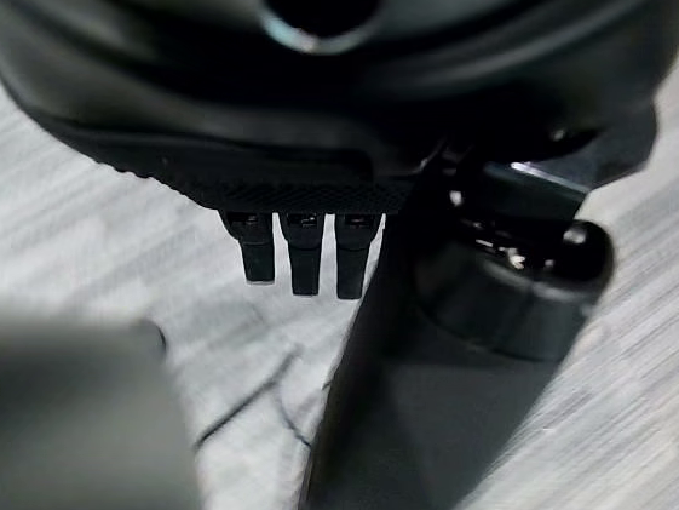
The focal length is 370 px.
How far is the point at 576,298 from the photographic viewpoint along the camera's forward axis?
63 mm

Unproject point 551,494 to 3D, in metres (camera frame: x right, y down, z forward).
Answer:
(0.366, 0.414, 0.607)

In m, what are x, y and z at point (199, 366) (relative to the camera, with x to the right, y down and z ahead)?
(-0.214, 0.170, 0.547)

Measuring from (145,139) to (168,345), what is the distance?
558 millimetres

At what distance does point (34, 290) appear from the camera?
1.730 feet

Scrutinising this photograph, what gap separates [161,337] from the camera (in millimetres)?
541

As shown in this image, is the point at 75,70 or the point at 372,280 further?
the point at 372,280

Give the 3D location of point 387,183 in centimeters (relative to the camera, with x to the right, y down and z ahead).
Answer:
(0.9, -1.3, 6.8)

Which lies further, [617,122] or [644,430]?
[644,430]

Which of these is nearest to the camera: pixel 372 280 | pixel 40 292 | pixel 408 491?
pixel 372 280

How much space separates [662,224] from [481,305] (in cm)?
82.2

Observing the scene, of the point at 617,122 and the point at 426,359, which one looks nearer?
the point at 617,122

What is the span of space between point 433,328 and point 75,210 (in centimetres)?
64.1

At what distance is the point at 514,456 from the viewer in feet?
1.976

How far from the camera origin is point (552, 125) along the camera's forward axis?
0.183 ft

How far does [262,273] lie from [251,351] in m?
0.432

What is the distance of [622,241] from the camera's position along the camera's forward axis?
65.5 centimetres

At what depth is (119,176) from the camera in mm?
570

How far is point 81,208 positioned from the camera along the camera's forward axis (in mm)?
557

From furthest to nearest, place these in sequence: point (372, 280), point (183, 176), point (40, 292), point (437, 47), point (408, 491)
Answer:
point (40, 292)
point (408, 491)
point (372, 280)
point (183, 176)
point (437, 47)

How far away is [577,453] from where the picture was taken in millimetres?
619

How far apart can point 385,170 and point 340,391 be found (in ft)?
0.246

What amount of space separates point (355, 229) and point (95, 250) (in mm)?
568
